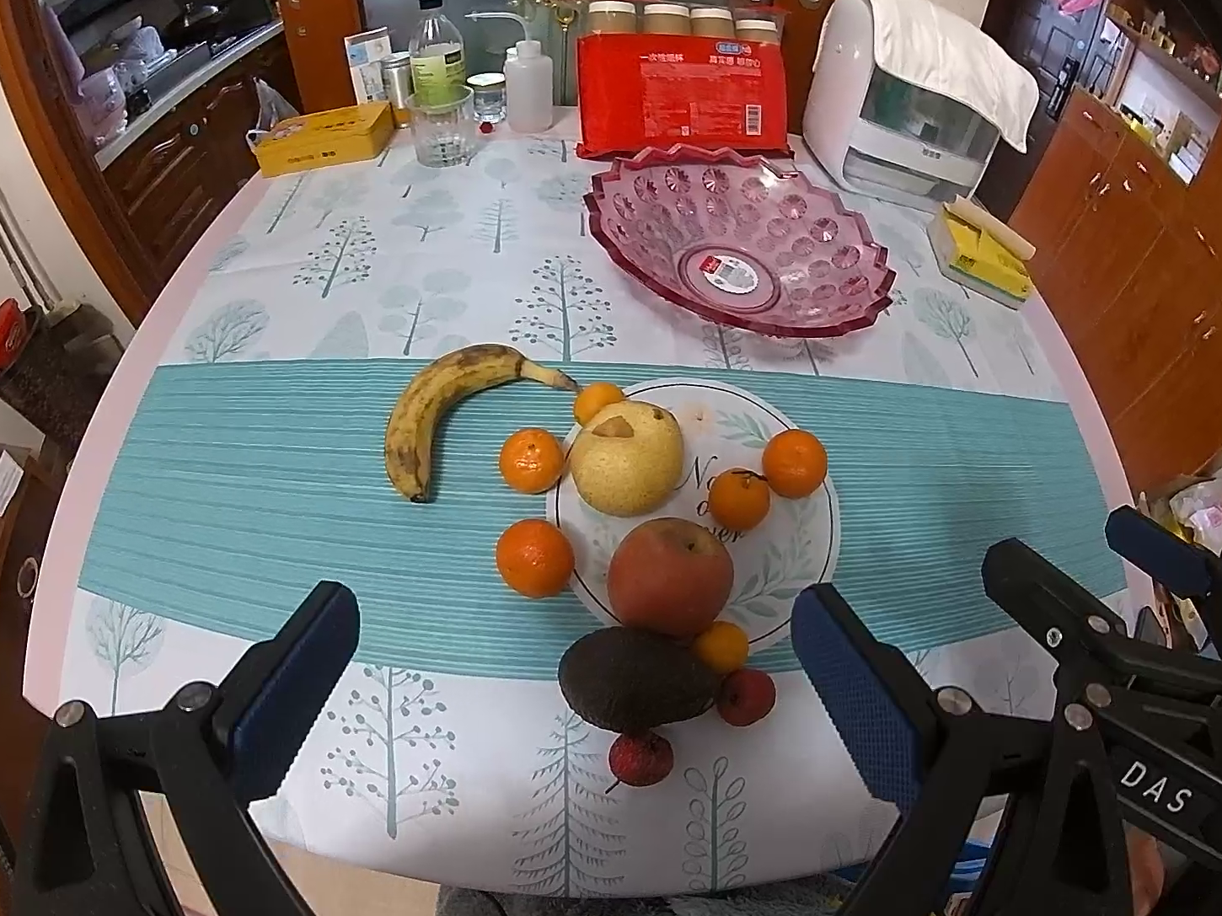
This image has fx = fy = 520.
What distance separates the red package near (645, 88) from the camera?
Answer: about 49.1 cm
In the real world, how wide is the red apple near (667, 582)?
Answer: about 6.7 cm
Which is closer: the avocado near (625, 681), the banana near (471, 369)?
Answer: the avocado
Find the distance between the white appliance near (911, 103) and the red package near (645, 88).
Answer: about 34.4 cm
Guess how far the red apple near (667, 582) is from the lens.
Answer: about 25.4 cm
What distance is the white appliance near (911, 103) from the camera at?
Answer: about 43.6 cm
